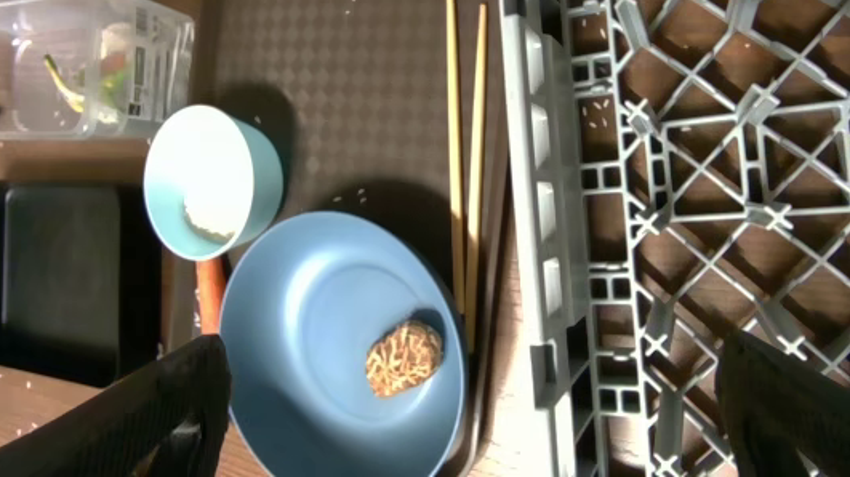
The gripper needs to line up with the small light-blue cup at (x=210, y=148); what side-to-side move does that take? (Unit: cm)
Answer:
Left 22 cm
How far forward along the approach axis does the small light-blue cup at (x=210, y=148) sit relative to the gripper's fingertips? (Unit: cm)
Answer:
33 cm
